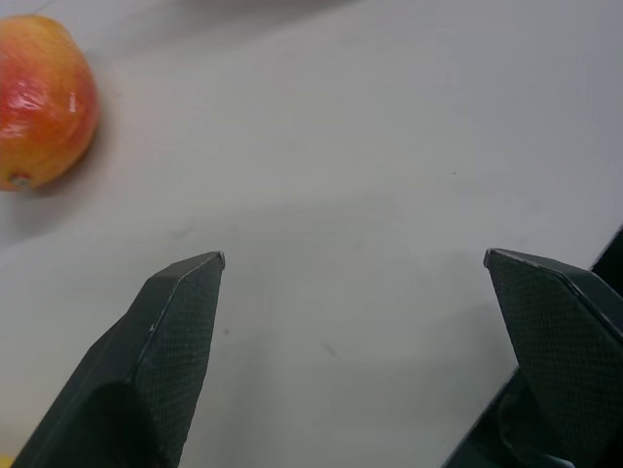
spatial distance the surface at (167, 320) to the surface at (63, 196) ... 152 mm.
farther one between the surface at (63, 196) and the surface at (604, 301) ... The surface at (63, 196).
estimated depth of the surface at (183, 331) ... 72 mm.
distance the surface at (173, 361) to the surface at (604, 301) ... 75 mm.
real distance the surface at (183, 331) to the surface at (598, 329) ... 71 mm.
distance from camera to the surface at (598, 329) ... 61 mm.
